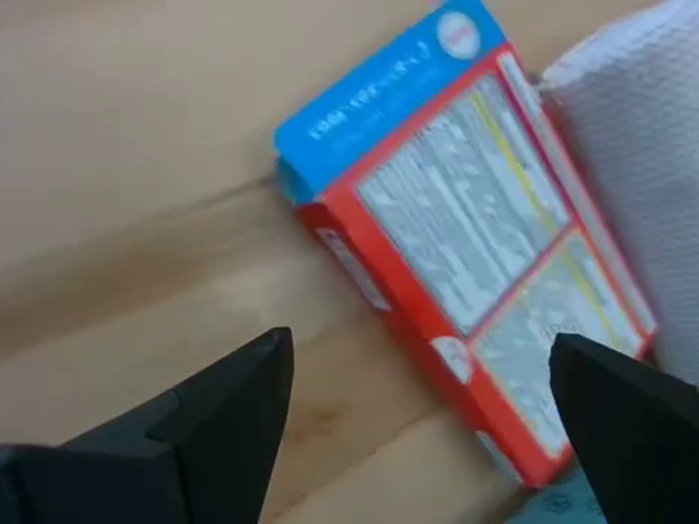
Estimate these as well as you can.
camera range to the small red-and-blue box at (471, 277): 13.1 cm
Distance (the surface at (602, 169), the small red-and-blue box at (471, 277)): 5.8 cm
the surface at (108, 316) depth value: 11.5 cm
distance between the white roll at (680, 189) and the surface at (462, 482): 11.7 cm
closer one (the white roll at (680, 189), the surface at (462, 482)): the white roll at (680, 189)
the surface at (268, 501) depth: 13.2 cm
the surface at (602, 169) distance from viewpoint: 14.4 cm
